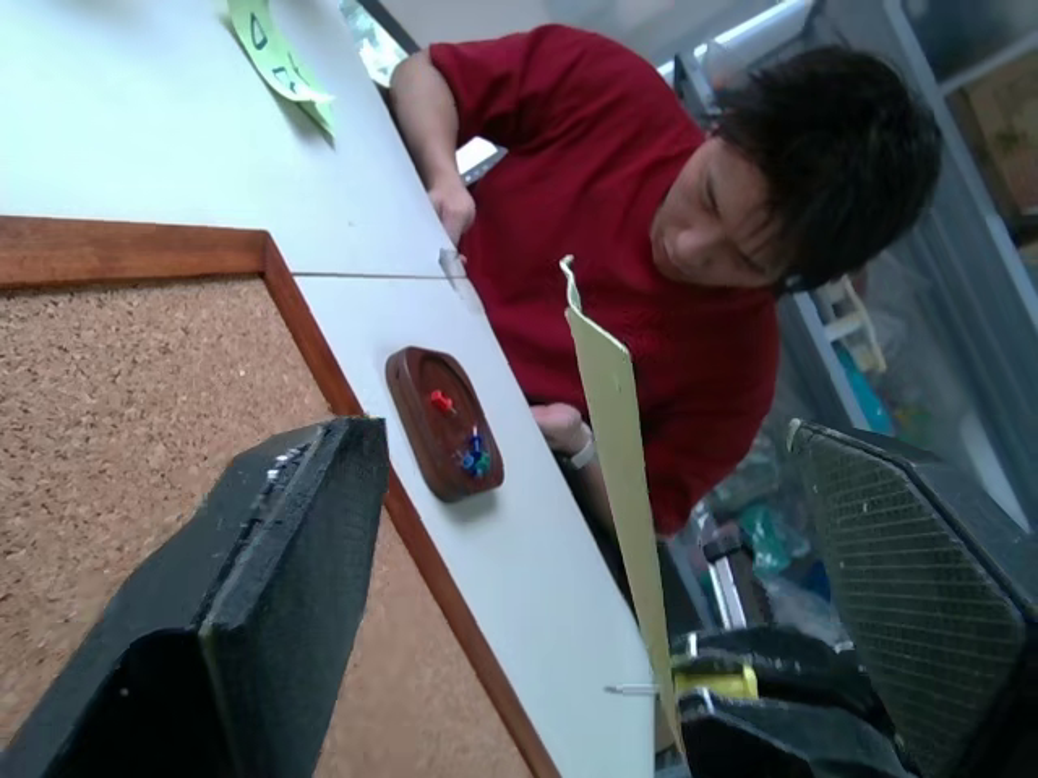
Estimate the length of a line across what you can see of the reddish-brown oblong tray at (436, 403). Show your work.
Actual span ≈ 9.4 cm
Endpoints: (414, 347), (473, 494)
Span in the image = √((473 - 414)² + (494 - 347)²) = 158 px
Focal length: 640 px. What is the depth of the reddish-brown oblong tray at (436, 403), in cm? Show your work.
Distance from the camera = focal length · actual span / span in the image = 640 · 9.4 / 158 = 38.1 cm
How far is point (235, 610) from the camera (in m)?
0.06
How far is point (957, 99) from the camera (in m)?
1.19
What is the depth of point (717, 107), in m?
0.58
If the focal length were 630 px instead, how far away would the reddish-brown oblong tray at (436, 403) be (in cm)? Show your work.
Distance from the camera = focal length · actual span / span in the image = 630 · 9.4 / 158 = 37.5 cm
